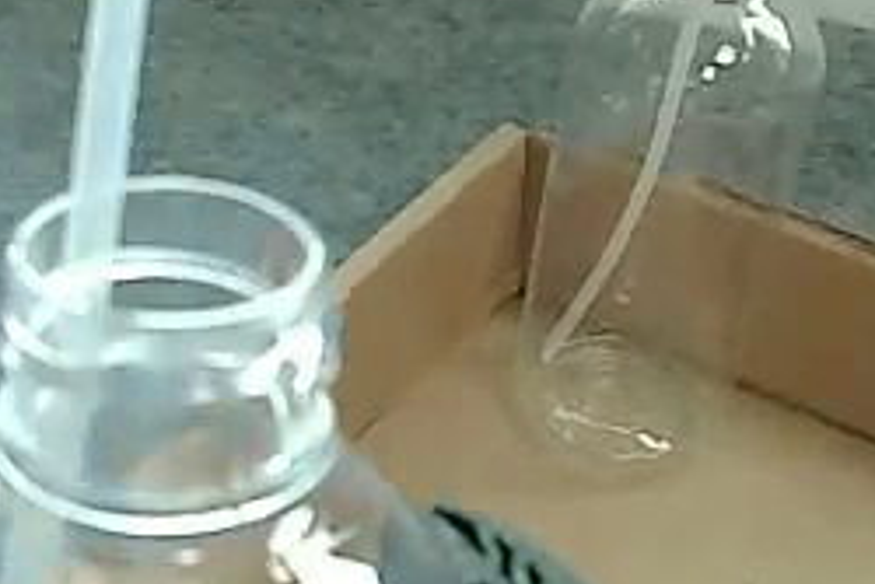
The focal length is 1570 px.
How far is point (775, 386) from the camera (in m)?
0.310
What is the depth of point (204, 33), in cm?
42.5
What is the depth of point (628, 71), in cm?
25.8
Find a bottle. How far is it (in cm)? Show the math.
Pixel: (691, 71)
Edges: (578, 31), (818, 95)
Size in the image = √((818 - 578)² + (95 - 31)²) = 248 px
True size ≈ 4.0 cm
Depth = focal length · true size / size in the image = 1570 · 4.0 / 248 = 25.3 cm
